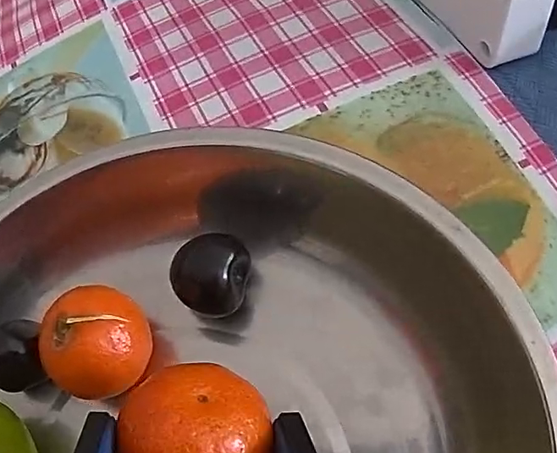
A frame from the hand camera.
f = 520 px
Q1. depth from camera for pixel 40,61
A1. About 249 mm

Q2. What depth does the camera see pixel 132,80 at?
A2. About 230 mm

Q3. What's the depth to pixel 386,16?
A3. About 226 mm

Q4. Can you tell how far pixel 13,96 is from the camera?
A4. About 241 mm

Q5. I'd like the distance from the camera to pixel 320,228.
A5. About 167 mm

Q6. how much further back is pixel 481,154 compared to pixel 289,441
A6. About 86 mm

